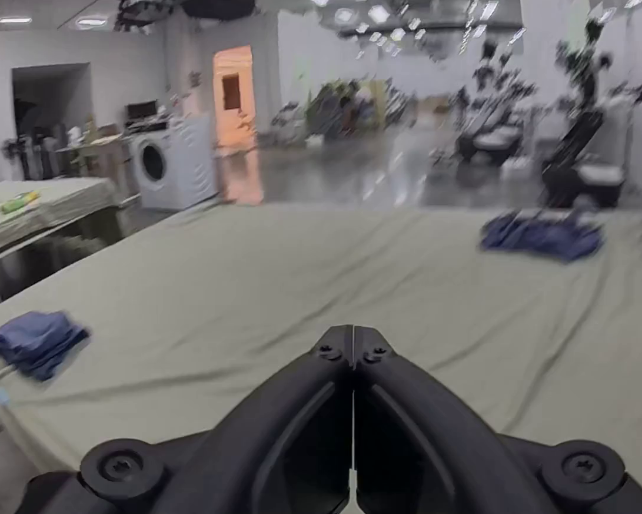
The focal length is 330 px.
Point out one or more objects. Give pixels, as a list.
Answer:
- folded blue shirt (39, 344)

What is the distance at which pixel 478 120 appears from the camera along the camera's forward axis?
357.0cm

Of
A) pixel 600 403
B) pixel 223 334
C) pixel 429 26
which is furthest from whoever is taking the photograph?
pixel 429 26

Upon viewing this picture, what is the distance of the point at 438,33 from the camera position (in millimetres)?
6040

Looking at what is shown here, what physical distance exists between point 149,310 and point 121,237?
1.41m

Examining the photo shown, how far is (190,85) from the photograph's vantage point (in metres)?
6.70

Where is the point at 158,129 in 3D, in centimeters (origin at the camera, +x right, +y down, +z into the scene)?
(-148.1, -107.0, 263.2)

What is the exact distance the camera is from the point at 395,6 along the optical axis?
20.650 feet

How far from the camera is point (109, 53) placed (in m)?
5.30

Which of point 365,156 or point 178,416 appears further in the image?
point 365,156

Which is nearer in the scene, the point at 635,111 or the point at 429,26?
the point at 635,111

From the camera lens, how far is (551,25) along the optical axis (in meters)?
3.82

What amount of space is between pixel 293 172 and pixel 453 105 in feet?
14.89

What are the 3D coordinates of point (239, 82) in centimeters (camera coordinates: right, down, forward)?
(-197.1, -391.6, 683.7)

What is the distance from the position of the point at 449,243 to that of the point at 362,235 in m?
0.26

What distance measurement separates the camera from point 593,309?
1.686ft

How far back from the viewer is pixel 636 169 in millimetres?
2169

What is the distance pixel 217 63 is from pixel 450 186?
249.72 inches
